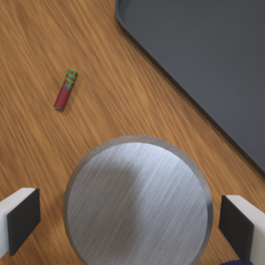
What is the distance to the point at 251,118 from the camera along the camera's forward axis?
0.197 metres

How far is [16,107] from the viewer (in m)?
0.213

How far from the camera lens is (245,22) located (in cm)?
20.4

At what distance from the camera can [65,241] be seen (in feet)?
0.656

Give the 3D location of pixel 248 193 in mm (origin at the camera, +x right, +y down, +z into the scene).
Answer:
(115, 60, 195)

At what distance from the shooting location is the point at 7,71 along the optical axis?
0.217m

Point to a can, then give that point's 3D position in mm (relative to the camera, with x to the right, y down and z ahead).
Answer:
(137,205), at (2, 34, 92)

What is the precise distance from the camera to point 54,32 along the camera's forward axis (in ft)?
0.713

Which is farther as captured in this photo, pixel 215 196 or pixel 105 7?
pixel 105 7

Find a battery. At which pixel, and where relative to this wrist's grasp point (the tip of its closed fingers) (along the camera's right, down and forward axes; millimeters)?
(65, 89), offset (-68, -83, 102)

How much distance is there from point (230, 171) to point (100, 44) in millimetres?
192

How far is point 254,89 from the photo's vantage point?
0.199 metres

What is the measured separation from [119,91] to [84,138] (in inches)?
2.50

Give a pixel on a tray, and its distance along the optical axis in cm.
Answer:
[234,71], 20.1 cm

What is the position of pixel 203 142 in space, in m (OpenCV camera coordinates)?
(0.073, 0.010, 0.200)

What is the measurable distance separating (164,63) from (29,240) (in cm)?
23.4

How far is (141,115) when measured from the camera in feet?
0.675

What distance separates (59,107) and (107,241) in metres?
0.149
